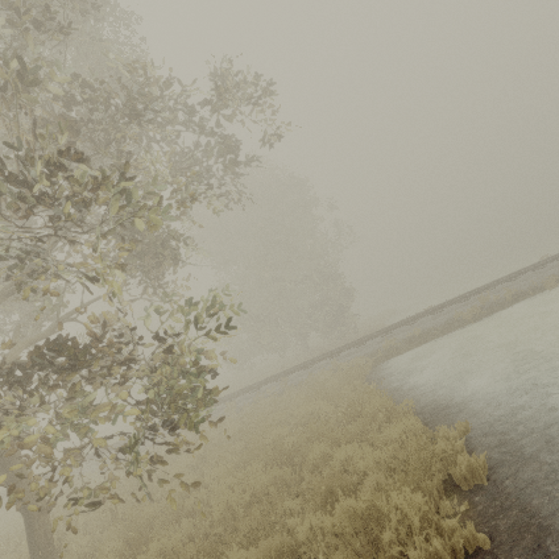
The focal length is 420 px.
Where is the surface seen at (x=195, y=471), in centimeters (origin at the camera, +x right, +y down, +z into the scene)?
(-223, 534, 1310)

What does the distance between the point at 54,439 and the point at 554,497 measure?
5968 mm

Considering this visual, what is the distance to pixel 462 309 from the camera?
19282mm

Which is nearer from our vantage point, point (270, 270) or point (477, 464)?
point (477, 464)

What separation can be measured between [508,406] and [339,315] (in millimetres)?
22269

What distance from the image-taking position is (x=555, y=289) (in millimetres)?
17281

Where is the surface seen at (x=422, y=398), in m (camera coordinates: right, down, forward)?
(3.60, 2.91, 10.43)

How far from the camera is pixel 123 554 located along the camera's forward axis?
25.5 feet

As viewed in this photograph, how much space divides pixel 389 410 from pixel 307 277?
20.5 metres

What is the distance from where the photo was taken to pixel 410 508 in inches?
187

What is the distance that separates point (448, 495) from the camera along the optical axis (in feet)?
18.5

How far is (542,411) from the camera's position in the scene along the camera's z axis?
672 cm

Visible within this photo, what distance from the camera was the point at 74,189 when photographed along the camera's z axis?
4903 mm

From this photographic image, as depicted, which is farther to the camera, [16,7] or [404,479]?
[16,7]

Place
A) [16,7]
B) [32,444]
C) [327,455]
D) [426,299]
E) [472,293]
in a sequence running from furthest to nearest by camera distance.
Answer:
1. [426,299]
2. [472,293]
3. [327,455]
4. [16,7]
5. [32,444]

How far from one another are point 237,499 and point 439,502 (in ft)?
11.6

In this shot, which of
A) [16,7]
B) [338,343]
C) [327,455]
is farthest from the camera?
[338,343]

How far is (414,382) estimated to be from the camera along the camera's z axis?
12.4m

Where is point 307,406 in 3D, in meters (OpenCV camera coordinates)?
(0.91, 3.54, 12.46)

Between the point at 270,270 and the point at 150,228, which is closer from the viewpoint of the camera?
the point at 150,228

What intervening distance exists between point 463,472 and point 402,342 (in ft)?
44.6

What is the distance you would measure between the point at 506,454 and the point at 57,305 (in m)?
9.46

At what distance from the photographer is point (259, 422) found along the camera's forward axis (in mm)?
14209
